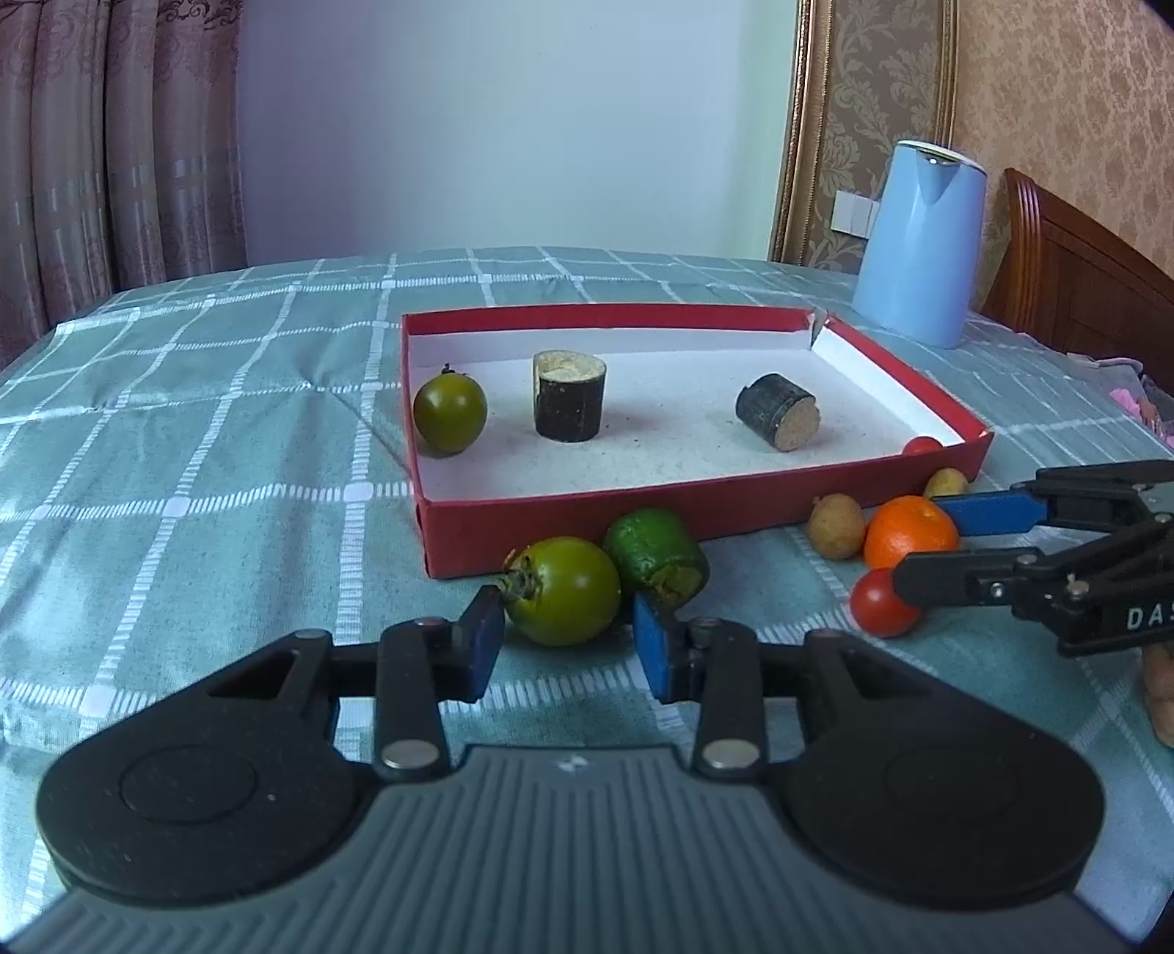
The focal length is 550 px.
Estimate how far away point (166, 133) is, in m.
0.733
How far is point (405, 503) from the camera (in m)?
0.219
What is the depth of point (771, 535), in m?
0.219
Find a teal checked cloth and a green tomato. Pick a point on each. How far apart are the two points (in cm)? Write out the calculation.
Teal checked cloth: pixel (219, 439), depth ≈ 24.4 cm
Green tomato: pixel (448, 414), depth ≈ 23.4 cm
Difference across the image ≈ 13.1 cm
Depth difference = 24.4 − 23.4 = 1.0 cm
Straight-line distance = √(difference across the image² + depth difference²) = √(13.1² + 1.0²) = 13.1 cm
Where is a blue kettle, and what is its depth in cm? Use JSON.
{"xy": [922, 241], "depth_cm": 48.5}
